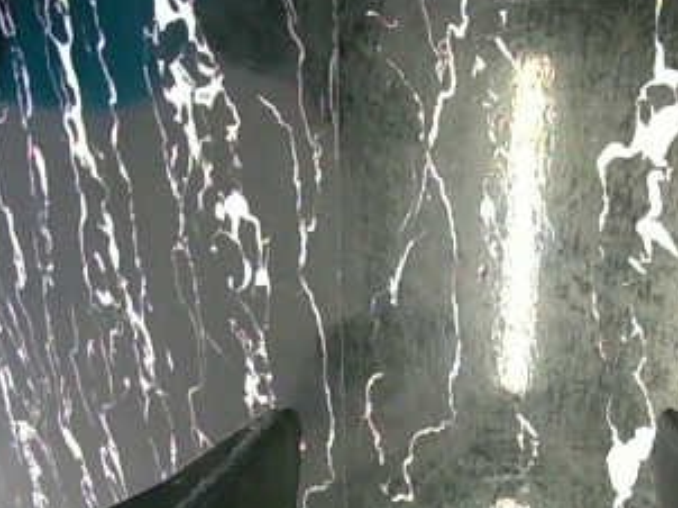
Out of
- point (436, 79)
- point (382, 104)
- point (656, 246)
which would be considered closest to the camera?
point (656, 246)

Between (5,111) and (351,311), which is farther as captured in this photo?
(5,111)

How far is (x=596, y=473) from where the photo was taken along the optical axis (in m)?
0.255

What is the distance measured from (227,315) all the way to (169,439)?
0.385 feet

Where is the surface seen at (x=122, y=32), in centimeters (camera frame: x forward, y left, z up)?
(39.9, 9.0, 9.3)

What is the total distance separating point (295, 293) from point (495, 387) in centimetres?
10.3

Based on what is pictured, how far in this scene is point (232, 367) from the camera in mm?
407

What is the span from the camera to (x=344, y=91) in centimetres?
29.9

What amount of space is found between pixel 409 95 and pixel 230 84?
97mm

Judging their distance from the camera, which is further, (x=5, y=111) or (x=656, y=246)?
(x=5, y=111)

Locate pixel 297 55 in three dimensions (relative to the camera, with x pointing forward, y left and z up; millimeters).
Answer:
(313, 13, 68)

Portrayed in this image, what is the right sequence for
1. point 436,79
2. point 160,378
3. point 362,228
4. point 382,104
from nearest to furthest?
1. point 436,79
2. point 382,104
3. point 362,228
4. point 160,378

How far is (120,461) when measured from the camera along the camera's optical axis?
54.2cm

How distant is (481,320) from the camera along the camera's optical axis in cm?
27.6

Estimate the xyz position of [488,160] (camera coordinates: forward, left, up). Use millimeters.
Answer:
(257, -44, 27)

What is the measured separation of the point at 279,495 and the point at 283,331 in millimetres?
231

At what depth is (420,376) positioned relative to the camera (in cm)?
30.7

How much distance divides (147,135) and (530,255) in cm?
21.4

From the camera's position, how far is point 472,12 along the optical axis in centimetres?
24.8

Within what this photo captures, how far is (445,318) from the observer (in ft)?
0.947

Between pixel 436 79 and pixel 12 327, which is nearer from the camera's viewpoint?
pixel 436 79

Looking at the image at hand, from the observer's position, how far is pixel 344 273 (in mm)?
325
